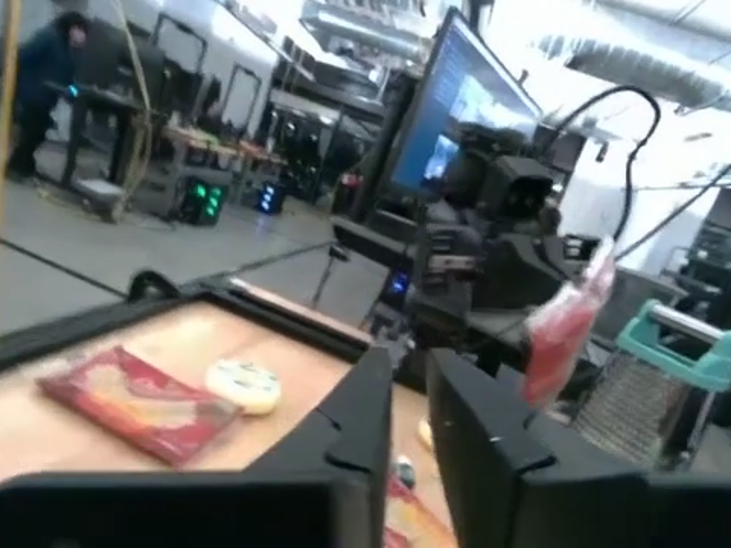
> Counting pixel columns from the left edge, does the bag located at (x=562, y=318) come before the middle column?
no
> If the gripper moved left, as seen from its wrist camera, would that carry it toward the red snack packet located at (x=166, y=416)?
yes
